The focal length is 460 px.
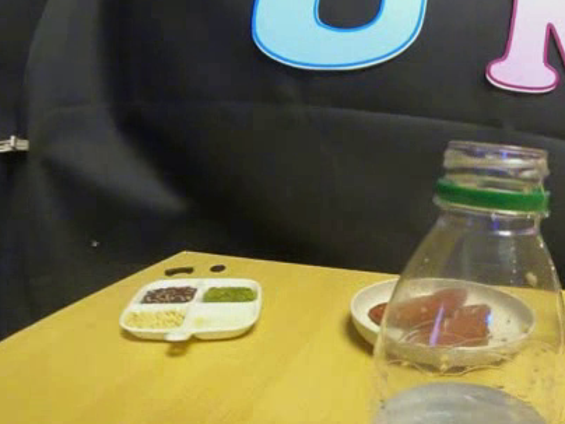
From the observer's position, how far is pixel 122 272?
0.867 meters

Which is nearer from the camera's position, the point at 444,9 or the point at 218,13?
the point at 444,9

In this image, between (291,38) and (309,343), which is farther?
(291,38)

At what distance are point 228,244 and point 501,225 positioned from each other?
699mm

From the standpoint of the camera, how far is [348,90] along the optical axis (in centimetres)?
67.9

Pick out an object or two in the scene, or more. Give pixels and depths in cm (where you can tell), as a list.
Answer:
- small plate (365,309): 49.9 cm
- divided tray (192,307): 51.3 cm
- bottle (466,381): 11.1 cm
- wooden table (62,421)

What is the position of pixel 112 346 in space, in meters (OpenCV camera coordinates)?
(-0.194, 0.148, 0.452)

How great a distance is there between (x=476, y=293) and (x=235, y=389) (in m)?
0.308

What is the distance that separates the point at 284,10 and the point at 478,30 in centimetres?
31.0

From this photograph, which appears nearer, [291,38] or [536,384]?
[536,384]

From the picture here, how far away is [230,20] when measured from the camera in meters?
0.719

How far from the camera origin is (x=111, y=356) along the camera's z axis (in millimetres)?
430

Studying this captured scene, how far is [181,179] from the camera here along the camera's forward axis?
0.798m

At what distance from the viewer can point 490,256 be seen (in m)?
0.116

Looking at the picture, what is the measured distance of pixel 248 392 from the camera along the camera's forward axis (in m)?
0.362

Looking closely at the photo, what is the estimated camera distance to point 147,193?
0.822 metres

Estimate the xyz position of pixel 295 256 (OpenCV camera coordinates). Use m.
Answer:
(0.021, 0.082, 0.748)

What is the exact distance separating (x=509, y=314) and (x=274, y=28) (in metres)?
0.702
